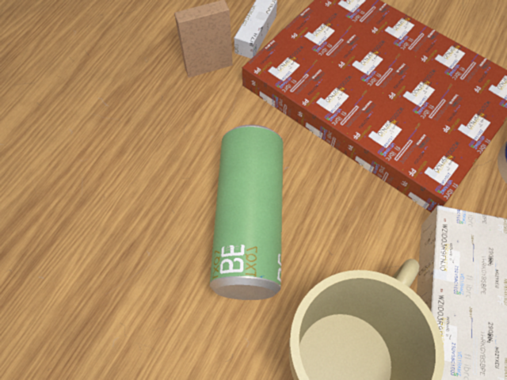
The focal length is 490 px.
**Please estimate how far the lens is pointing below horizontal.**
64 degrees

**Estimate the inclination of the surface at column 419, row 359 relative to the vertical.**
3 degrees

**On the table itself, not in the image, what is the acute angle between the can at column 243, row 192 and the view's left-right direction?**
88 degrees

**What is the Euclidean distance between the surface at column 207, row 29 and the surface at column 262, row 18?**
7.7 cm

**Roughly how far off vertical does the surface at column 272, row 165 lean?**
47 degrees

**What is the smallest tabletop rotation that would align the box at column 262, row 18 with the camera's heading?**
23 degrees

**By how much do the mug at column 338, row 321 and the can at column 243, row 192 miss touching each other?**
2.5 cm

